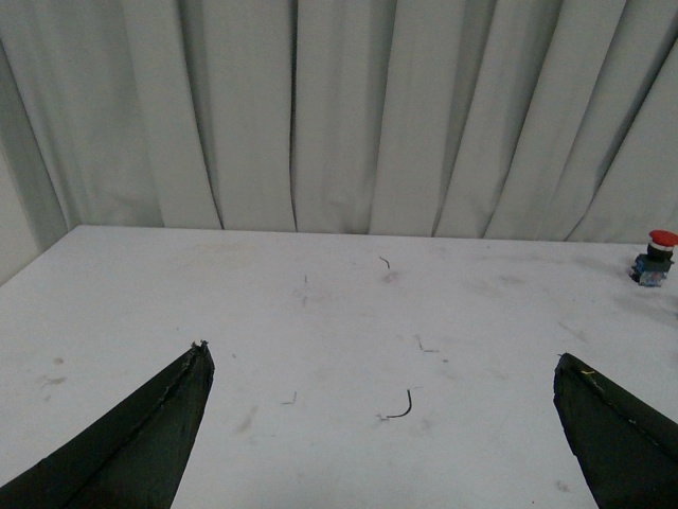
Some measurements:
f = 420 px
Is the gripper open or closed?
The gripper is open.
Need depth of the red button located at [656, 256] from the camera. Roughly is fine.
59 centimetres.
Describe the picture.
Two dark gripper fingers reach over a scuffed white table with dark marks on it, with a red-topped button device at the far right and pale grey curtains behind.
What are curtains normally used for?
Blocking light or giving privacy
depth check: the surface at [370, 247] vs the surface at [191, 34], which is farther
The surface at [370, 247].
